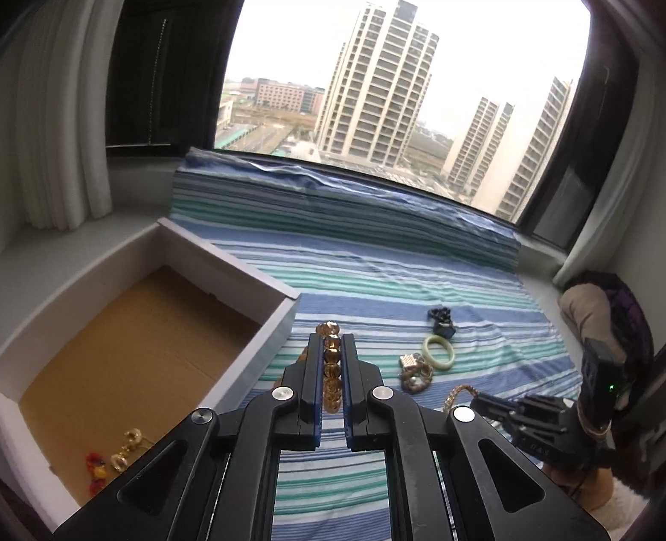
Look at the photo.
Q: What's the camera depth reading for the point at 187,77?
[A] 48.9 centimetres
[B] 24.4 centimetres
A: A
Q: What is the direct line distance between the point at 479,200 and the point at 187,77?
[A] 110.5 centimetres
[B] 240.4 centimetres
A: A
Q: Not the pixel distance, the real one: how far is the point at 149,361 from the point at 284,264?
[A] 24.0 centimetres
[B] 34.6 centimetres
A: B
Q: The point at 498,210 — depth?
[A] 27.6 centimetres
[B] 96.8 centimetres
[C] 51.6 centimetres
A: B
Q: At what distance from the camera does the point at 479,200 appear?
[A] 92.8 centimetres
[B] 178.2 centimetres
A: A
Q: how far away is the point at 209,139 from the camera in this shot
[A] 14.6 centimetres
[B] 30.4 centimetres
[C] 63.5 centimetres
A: C
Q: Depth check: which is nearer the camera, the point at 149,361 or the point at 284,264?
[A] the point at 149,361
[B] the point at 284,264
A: A
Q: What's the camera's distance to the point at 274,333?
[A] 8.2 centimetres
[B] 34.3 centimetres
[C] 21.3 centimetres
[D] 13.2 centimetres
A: B
